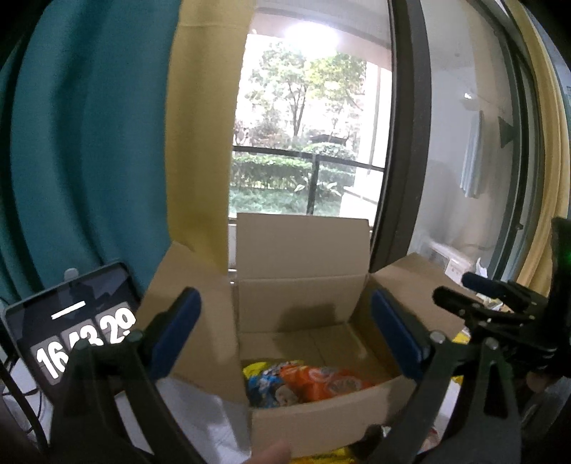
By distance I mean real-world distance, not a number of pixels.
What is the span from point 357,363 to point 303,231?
10.78 inches

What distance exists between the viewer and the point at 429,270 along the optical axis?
355 millimetres

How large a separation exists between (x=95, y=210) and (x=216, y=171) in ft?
0.554

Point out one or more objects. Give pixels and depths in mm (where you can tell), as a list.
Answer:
- orange snack packet (321,386): 238 mm
- teal curtain (89,142)
- clock (71,328)
- open cardboard box (303,299): 392 mm

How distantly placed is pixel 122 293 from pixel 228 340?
176 mm

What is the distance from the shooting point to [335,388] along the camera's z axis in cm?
23.9

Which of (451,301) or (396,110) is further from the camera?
(396,110)

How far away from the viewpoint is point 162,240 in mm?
250

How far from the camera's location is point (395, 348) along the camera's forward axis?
79 millimetres

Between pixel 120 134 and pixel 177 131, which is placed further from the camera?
pixel 177 131

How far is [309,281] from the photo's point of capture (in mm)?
386

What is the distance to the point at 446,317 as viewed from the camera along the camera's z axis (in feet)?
0.832

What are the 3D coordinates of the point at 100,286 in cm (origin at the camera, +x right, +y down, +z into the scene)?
(-25.3, 7.8, 21.5)

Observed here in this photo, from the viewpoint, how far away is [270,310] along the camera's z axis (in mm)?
382

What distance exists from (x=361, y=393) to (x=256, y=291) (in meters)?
0.242

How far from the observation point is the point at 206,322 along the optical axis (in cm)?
20.9

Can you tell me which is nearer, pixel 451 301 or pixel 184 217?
pixel 451 301

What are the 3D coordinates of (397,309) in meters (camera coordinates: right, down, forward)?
(0.054, 0.038, 0.089)
